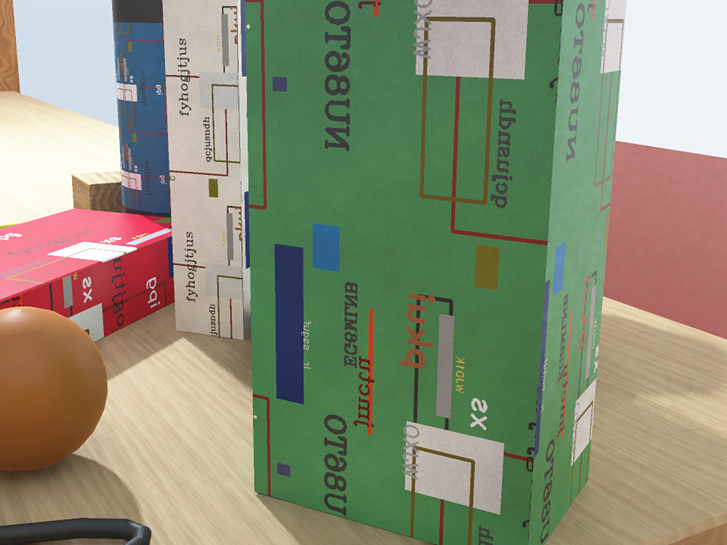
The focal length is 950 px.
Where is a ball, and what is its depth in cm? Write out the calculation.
Position in the image: (46, 387)
Edge pixels: (53, 311), (53, 463)
Apparent size = 463 - 311 = 152 px
Actual size ≈ 5.2 cm
Distance from the camera = focal length · actual size / apparent size = 950 · 5.2 / 152 = 32.5 cm
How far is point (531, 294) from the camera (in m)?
0.26
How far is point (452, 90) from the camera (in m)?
0.26
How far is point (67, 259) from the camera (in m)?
0.47
